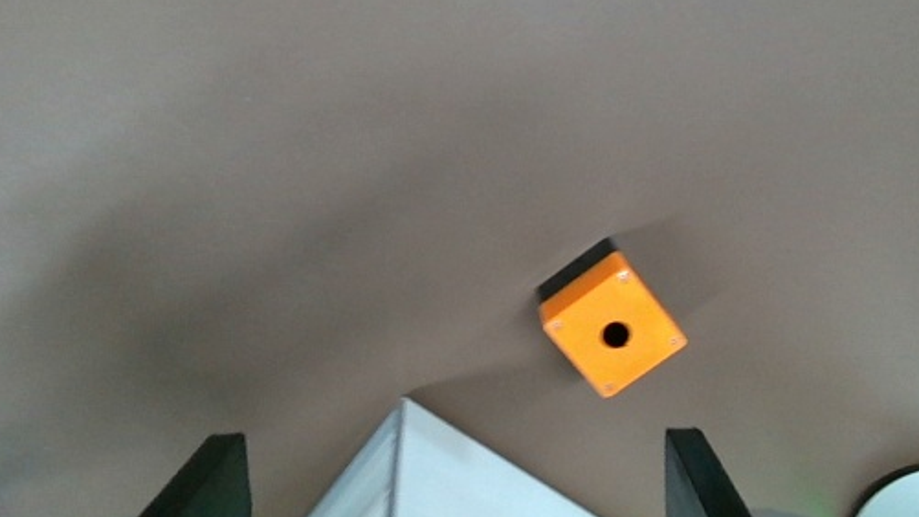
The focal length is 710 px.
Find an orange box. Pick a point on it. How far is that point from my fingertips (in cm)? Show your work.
Where the fingertips would meet: at (456, 444), depth ~ 16.4 cm
Orange box: at (602, 316), depth ~ 49.7 cm
Forward = object depth - fingertip depth = 49.7 - 16.4 = 33.3 cm
Right of the fingertips ~ 8.0 cm
Down from the fingertips ~ 3.1 cm
Distance = sqrt(forward**2 + right**2 + down**2) = sqrt(33.3**2 + 8.0**2 + 3.1**2) = 34.4 cm
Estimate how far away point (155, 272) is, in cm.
53.7
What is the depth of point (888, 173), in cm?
54.3
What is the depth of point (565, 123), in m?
0.519
